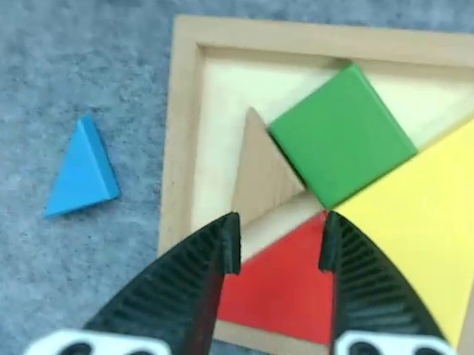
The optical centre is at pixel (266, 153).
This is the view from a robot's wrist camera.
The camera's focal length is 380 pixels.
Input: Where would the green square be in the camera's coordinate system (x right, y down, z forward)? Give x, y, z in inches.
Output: [0.9, -0.2, 4.8]
